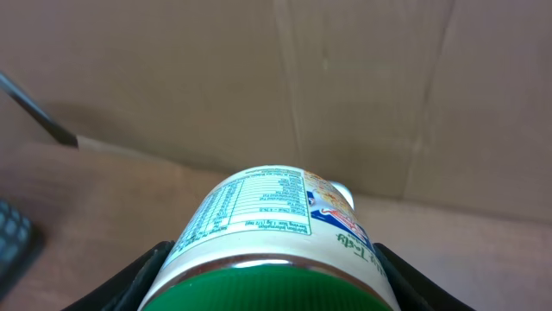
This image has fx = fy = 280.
distance from camera to the point at (350, 258) (cm): 6.9
the point at (96, 103) distance to camera (cm): 50.5
the point at (281, 225) camera range (cm): 7.3
further back: the point at (130, 51) or the point at (427, 155): point at (130, 51)
the point at (396, 212) distance from lens (cm): 39.8
depth reading for the point at (121, 283) (cm): 6.4
